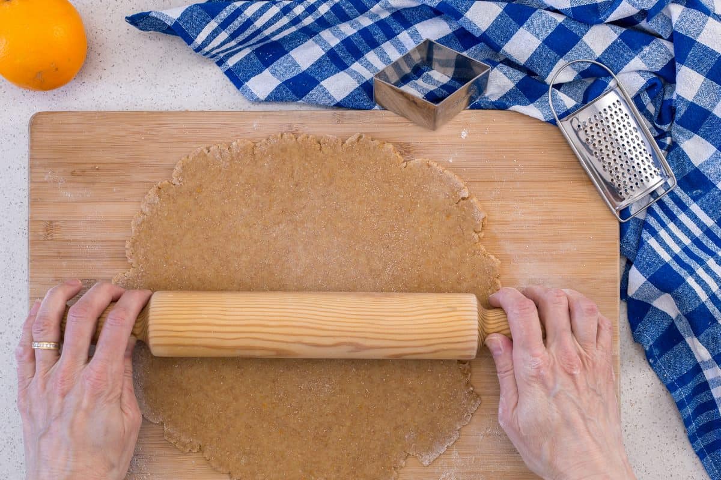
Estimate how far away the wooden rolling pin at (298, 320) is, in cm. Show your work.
Edge pixels: (133, 326), (510, 328)
Actual span parallel to the image plane ≈ 27.6 cm
Span in pixels = √((510 - 133)² + (328 - 326)²) = 377 px
Focal length ≈ 960 px
Depth = focal length · actual span / span in pixels = 960 · 27.6 / 377 = 70.3 cm
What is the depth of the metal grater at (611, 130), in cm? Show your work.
Edge pixels: (562, 64), (650, 205)
Actual span parallel to the image plane ≈ 13.0 cm
Span in pixels = √((650 - 562)² + (205 - 64)²) = 166 px
Depth = focal length · actual span / span in pixels = 960 · 13.0 / 166 = 75.2 cm
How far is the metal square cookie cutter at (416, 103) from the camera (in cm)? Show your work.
Edge pixels: (387, 65), (470, 105)
Actual span parallel to the image plane ≈ 7.2 cm
Span in pixels = √((470 - 387)² + (105 - 65)²) = 92 px
Depth = focal length · actual span / span in pixels = 960 · 7.2 / 92 = 75.1 cm
